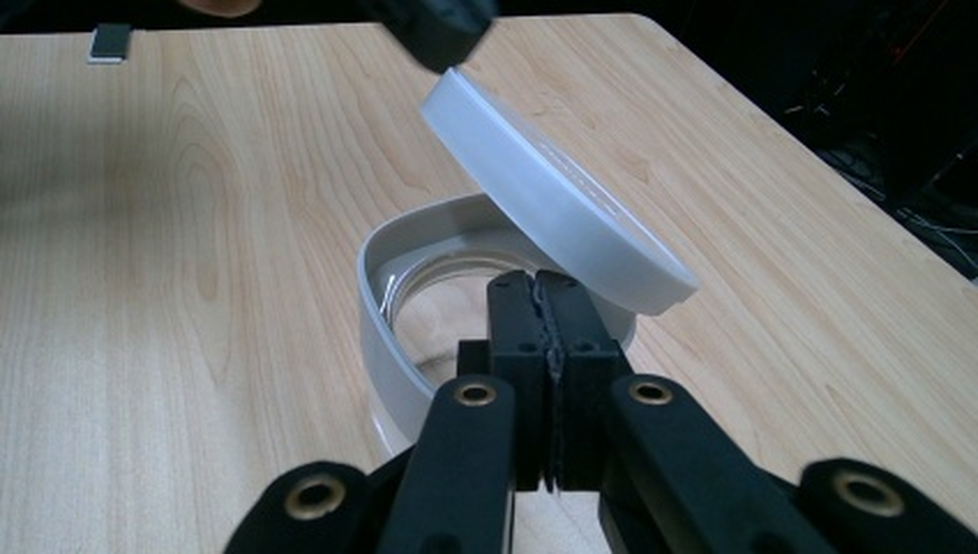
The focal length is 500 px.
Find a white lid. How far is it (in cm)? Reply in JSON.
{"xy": [582, 227], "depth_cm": 9.7}
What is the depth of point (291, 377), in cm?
22.8
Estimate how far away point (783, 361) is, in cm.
28.3
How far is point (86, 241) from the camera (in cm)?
25.5
